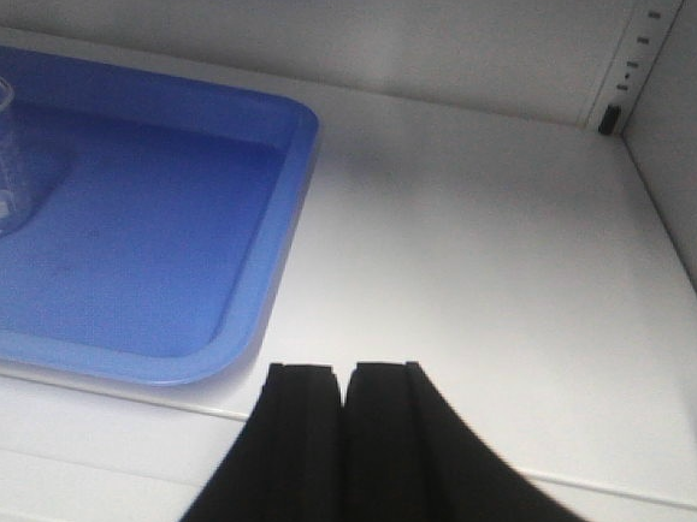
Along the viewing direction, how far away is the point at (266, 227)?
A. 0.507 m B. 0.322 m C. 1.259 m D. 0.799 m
B
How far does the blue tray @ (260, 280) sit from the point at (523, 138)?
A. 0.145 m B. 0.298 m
B
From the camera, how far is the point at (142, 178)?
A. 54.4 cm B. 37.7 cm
B
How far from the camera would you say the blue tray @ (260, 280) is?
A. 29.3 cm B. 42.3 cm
A
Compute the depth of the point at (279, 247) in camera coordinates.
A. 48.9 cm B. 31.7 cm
B
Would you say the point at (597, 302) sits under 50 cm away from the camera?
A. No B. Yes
B
